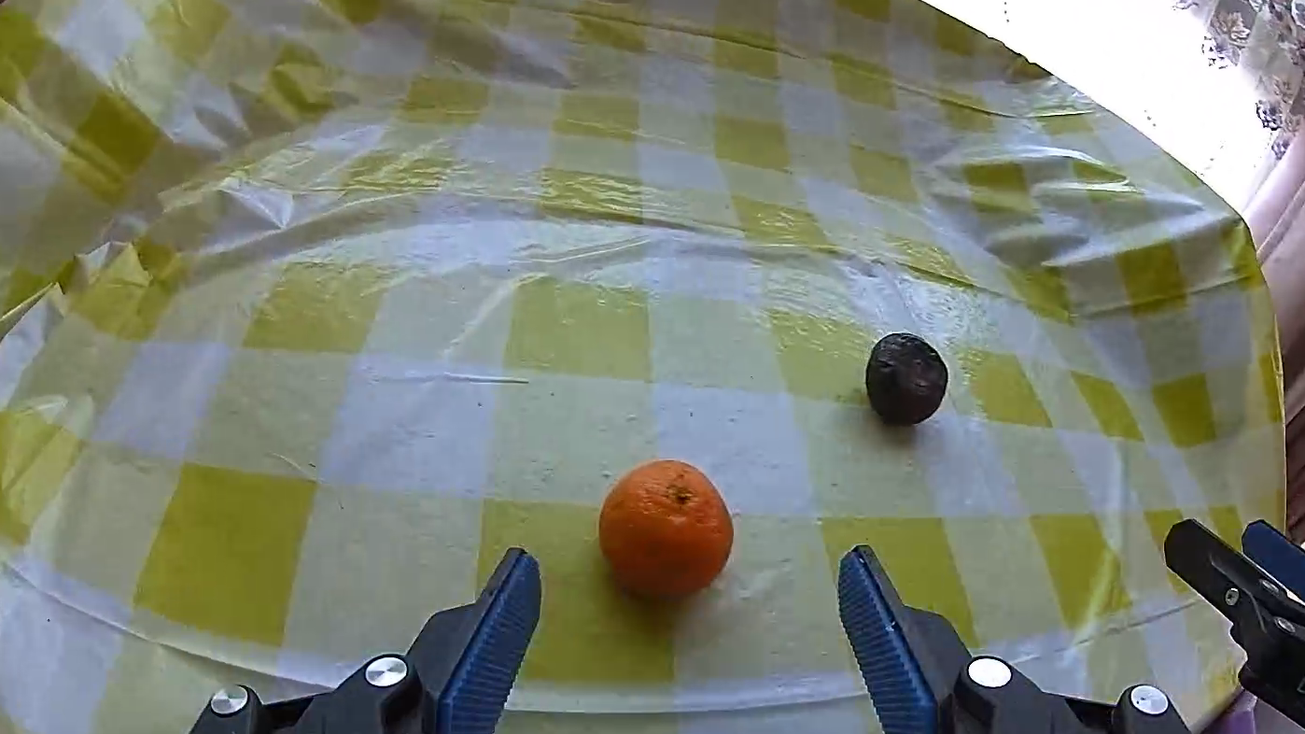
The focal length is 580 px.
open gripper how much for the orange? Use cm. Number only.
3.6

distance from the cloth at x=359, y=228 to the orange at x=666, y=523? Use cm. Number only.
21.4

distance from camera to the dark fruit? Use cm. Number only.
22.9

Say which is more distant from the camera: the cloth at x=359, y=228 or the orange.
cloth

